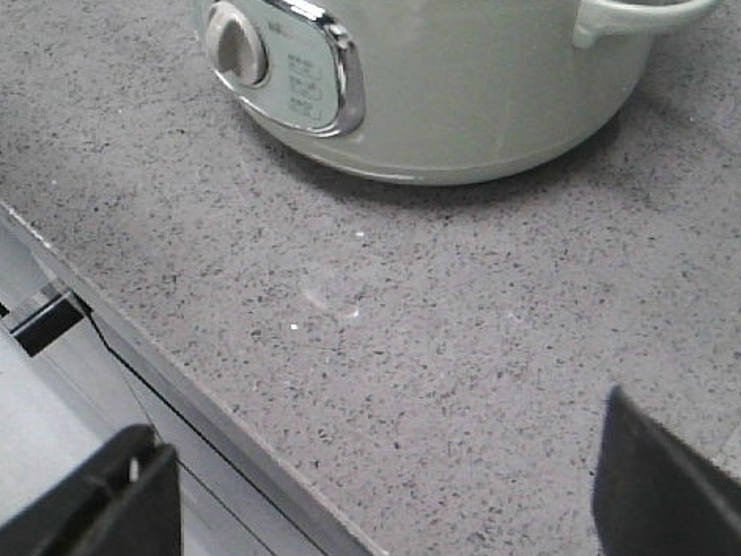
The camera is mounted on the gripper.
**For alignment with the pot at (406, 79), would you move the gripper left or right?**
Right.

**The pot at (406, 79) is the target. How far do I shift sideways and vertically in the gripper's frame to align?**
Right: 12 mm, then up: 28 mm.

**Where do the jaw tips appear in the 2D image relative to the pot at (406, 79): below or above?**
Below.

